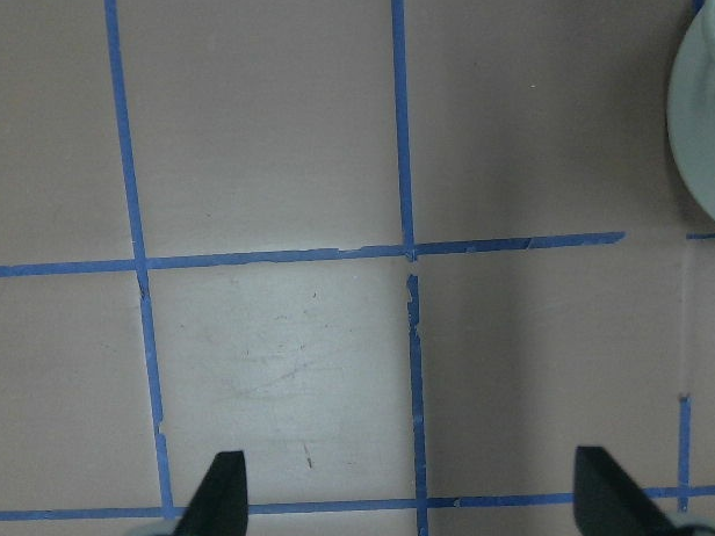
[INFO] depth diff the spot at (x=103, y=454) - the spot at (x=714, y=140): 0.100 m
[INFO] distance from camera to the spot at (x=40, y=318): 0.486 m
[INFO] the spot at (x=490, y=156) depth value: 0.449 m
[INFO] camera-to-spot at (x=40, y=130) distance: 0.462 m
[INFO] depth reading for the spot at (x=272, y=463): 0.496 m
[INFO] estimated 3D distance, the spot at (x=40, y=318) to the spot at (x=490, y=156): 0.421 m
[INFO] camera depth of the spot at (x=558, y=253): 0.458 m
